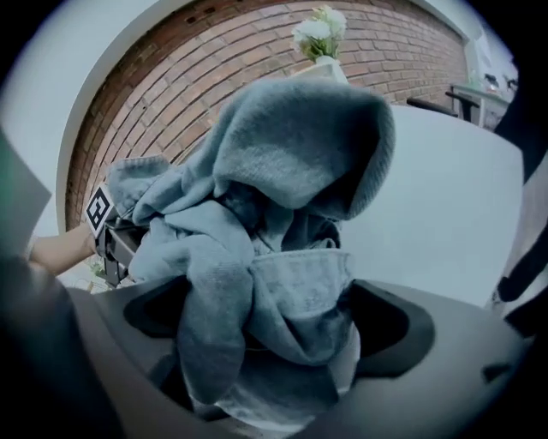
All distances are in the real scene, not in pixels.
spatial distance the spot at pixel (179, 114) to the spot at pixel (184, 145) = 11.9 centimeters
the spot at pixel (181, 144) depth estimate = 39.9 centimeters
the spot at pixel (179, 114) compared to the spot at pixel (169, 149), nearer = The spot at pixel (179, 114)
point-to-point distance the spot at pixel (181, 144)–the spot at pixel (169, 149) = 5.3 centimeters
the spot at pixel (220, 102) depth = 34.4 centimeters
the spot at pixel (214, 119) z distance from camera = 37.8 centimeters
